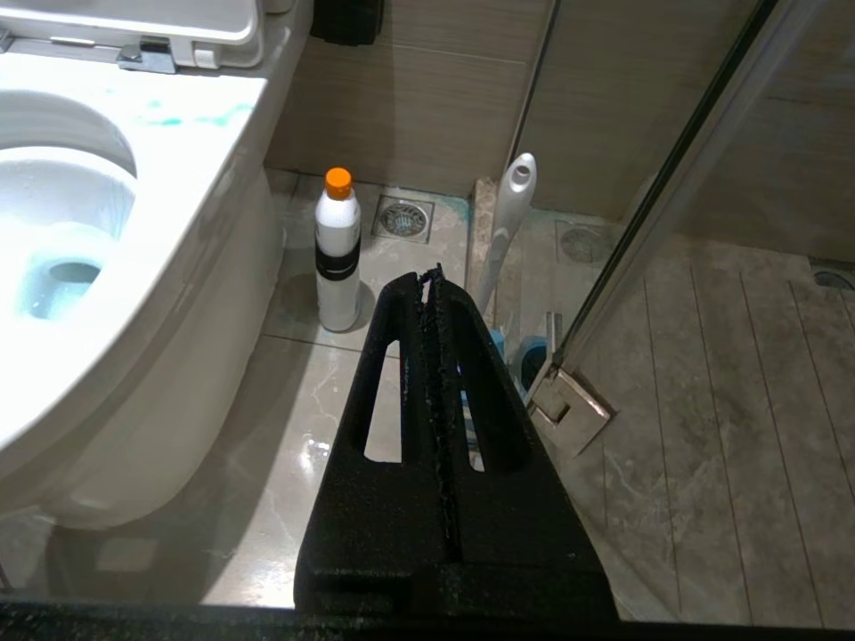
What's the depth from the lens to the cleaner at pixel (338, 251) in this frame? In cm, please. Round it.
74 cm
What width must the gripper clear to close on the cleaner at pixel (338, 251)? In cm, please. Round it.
6 cm
